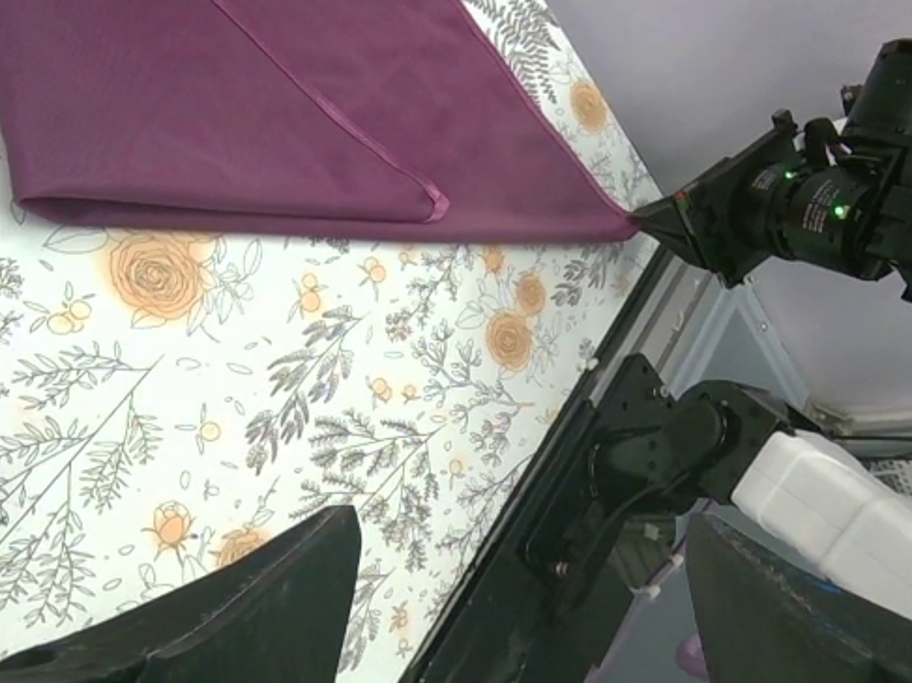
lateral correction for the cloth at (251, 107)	Left.
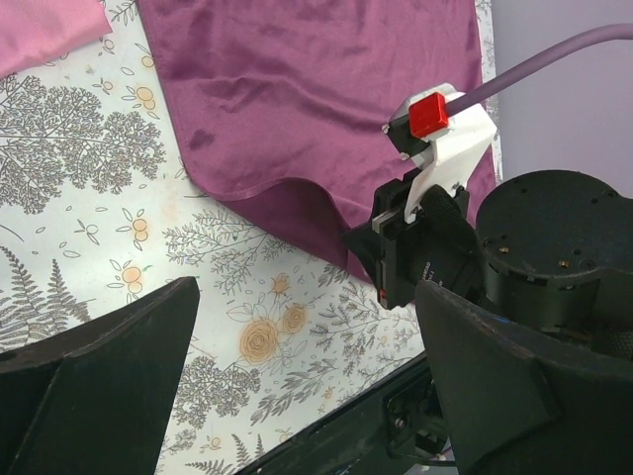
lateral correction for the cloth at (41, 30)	Left.
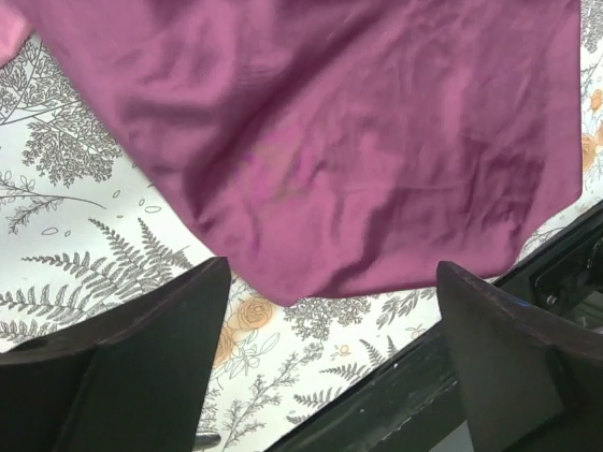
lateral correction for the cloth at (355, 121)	Right.
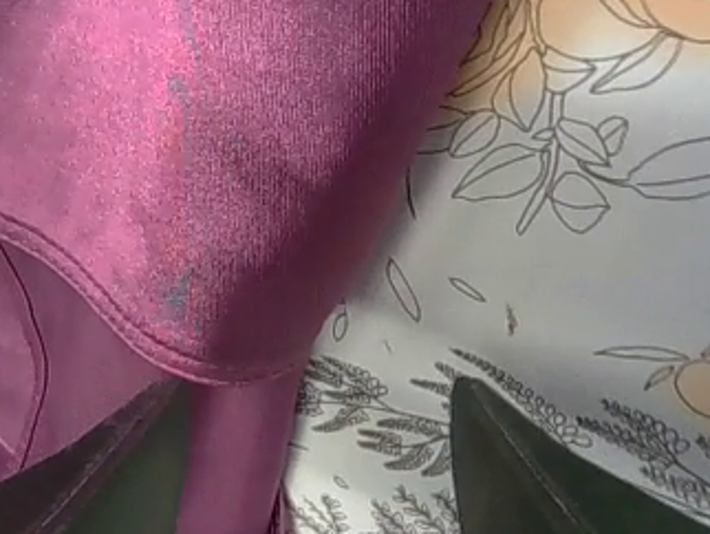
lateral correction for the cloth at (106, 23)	Left.
